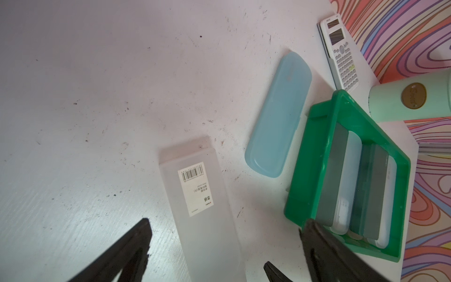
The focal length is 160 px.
the black-on-white barcode label at (193, 177) left/right from fingers: Left by 45mm
the black-on-white barcode label at (193, 177) offset from the gripper tips along pointing direction: 109mm
